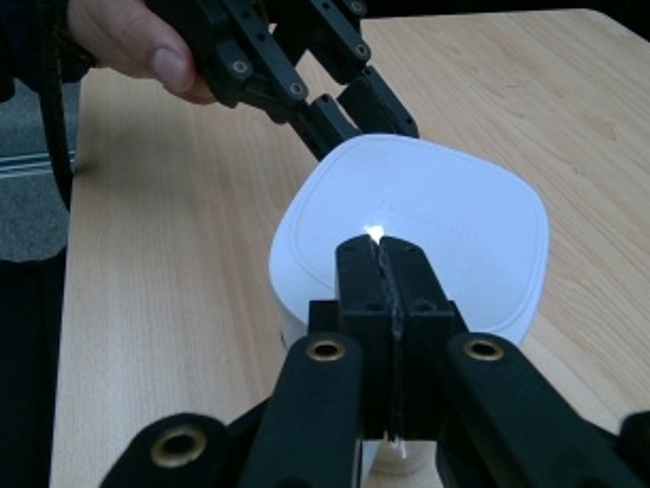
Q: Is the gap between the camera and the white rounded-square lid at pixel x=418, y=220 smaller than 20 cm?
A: yes
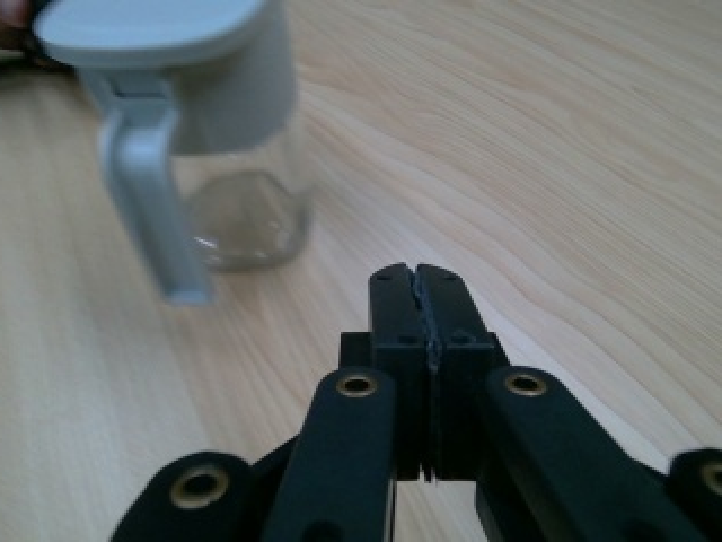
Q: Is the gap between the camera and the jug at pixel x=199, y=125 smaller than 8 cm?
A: no
